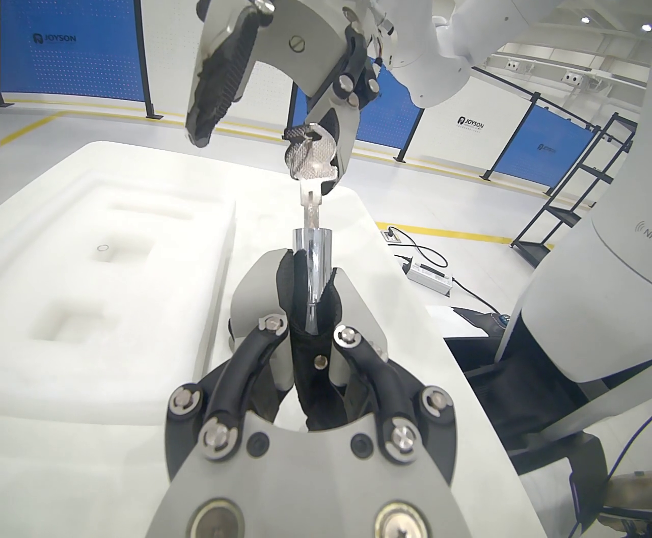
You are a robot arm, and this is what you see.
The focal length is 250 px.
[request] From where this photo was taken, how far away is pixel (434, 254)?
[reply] Its depth is about 167.6 centimetres.
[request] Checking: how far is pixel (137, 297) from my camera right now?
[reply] Pixel (137, 297) sits about 21.2 centimetres away.
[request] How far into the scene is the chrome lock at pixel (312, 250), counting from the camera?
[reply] Its depth is about 10.9 centimetres.
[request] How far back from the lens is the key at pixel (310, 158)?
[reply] 11.6 centimetres, roughly.
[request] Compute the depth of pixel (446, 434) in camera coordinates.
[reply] Approximately 6.2 centimetres.
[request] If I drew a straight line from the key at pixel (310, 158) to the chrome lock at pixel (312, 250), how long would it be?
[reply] About 4.5 centimetres.
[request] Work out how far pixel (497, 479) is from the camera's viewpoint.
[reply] Close to 20.3 centimetres.
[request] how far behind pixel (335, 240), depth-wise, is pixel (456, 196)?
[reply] Something like 221.5 centimetres.
